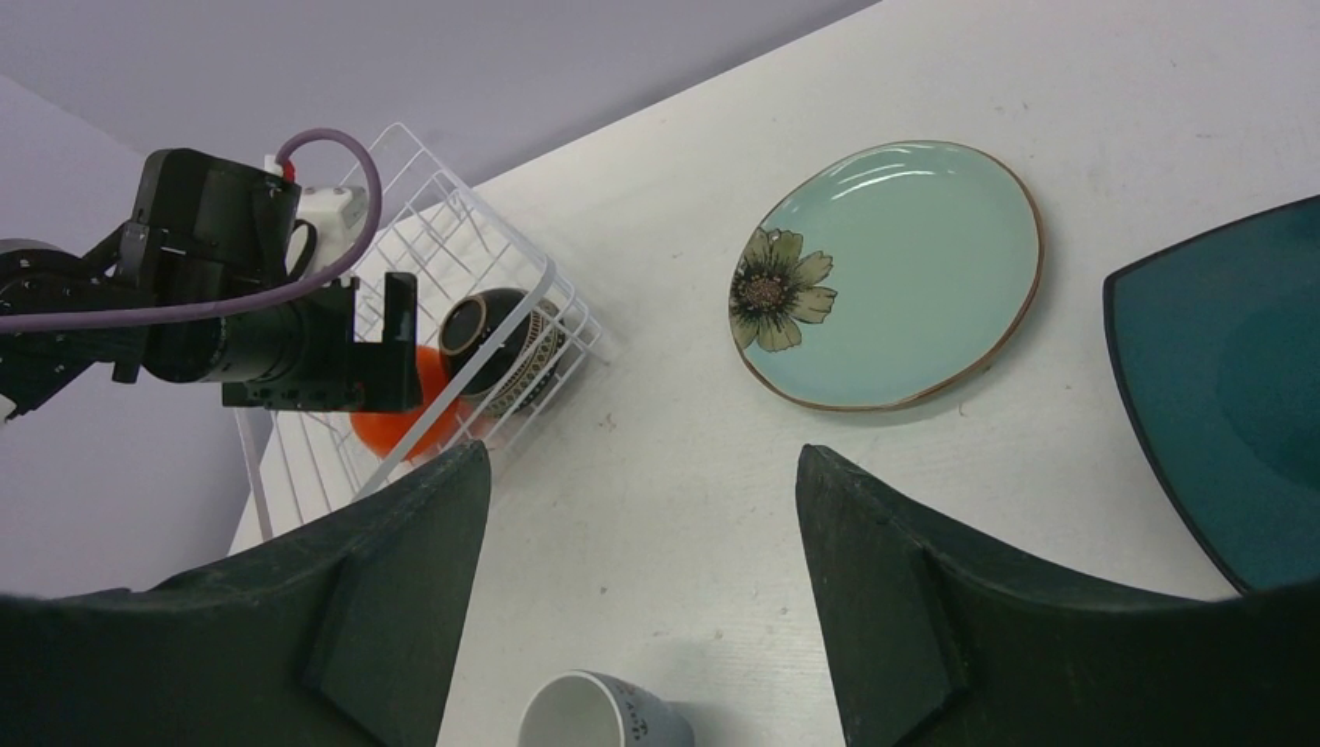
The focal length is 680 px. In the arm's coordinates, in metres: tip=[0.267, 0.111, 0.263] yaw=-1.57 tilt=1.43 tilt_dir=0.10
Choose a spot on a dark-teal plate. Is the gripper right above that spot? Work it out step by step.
Dark-teal plate: pixel (1228, 405)
Going straight down, the gripper lands at: (928, 628)
Offset right in the image: about 0.151 m
Offset up in the image: about 0.079 m
Image right, in the arm's axes = (cos(yaw), sin(yaw)) = (cos(-1.57), sin(-1.57)) = (0.001, -1.000)
Image up, in the arm's axes = (-sin(yaw), cos(yaw)) = (1.000, 0.001)
Move = offset right * image right + offset up * image up = 0.151 * (0.001, -1.000) + 0.079 * (1.000, 0.001) = (0.079, -0.151) m
Goal = tip + move = (0.267, 0.111) + (0.079, -0.151) = (0.346, -0.040) m
Length of the move = sqrt(0.079^2 + (-0.151)^2) = 0.170 m
Lined up (within 0.02 m)? 0.170 >= 0.02, so no
